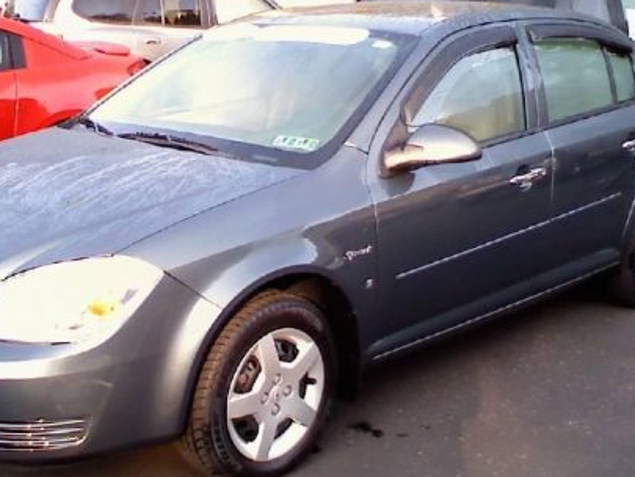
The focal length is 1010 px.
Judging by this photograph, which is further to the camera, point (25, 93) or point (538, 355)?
point (25, 93)

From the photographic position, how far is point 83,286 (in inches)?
119

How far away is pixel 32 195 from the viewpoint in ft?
11.5

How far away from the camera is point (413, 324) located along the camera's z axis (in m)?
3.98

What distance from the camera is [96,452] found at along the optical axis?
3042 millimetres

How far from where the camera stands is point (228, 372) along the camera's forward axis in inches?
127

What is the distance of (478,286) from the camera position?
4225 mm

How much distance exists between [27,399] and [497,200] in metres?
2.15

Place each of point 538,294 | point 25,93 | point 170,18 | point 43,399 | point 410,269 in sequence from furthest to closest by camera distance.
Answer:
point 170,18
point 25,93
point 538,294
point 410,269
point 43,399

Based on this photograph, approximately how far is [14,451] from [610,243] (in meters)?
3.19

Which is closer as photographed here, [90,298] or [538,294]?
[90,298]

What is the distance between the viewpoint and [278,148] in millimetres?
3803

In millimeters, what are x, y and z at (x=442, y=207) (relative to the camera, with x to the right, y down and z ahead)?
(485, -118, 3954)

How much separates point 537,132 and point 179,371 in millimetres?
2141

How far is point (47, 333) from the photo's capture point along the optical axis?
9.69 ft

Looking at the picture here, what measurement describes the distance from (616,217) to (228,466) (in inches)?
102

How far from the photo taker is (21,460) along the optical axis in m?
2.98

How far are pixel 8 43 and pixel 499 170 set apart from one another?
12.6 ft

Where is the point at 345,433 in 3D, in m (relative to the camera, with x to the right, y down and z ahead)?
(0.11, 0.76, 3.91)

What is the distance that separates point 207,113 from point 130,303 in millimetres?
1379

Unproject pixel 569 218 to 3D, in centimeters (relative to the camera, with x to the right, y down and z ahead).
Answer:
(114, -9, 466)

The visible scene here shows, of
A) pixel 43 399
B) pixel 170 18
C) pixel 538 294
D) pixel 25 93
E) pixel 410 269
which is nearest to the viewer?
pixel 43 399

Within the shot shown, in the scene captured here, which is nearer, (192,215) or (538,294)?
(192,215)
